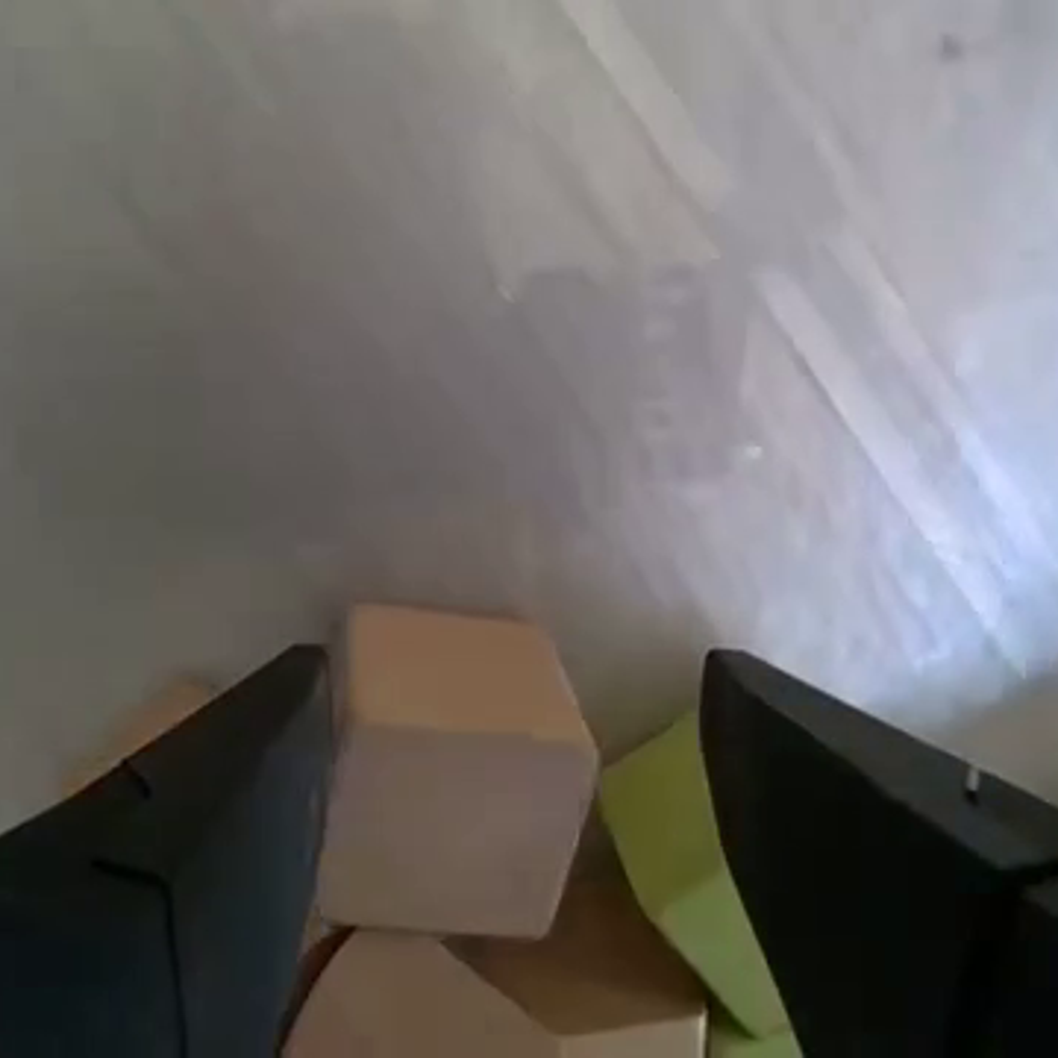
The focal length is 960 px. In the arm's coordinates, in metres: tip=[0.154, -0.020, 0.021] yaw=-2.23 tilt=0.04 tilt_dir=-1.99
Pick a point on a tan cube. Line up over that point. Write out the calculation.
Tan cube: at (445, 771)
Spot straight below the gripper: (496, 581)
Error right in the image ~ -0.009 m
Error up in the image ~ -0.010 m
Image right, in the arm's axes = (cos(yaw), sin(yaw)) = (cos(-2.23), sin(-2.23)) = (-0.612, -0.790)
Image up, in the arm's axes = (-sin(yaw), cos(yaw)) = (0.790, -0.612)
Move = error right * image right + error up * image up = -0.009 * (-0.612, -0.790) + (-0.010) * (0.790, -0.612) = (-0.002, 0.013) m
Target = tip + move = (0.154, -0.020) + (-0.002, 0.013) = (0.152, -0.007) m
Distance to move = sqrt((-0.002)**2 + 0.013**2) = 0.013 m
Lined up to begin with (within 0.02 m)? 0.013 < 0.02, so yes
